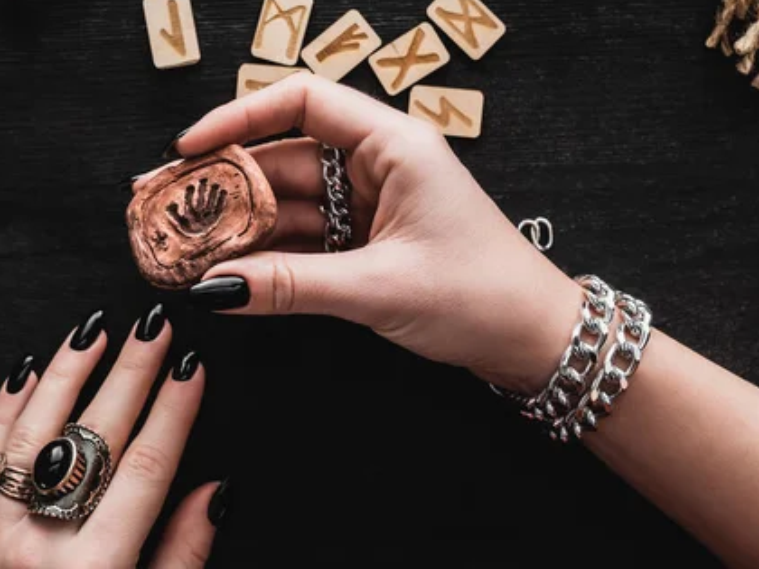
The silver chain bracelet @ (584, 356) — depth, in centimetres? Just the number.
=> 52.9
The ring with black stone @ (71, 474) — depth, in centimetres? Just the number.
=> 55.4
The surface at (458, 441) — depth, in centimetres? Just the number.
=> 59.8
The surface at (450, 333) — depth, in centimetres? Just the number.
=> 52.0
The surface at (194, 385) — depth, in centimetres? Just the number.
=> 58.4
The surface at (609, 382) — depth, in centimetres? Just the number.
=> 53.1
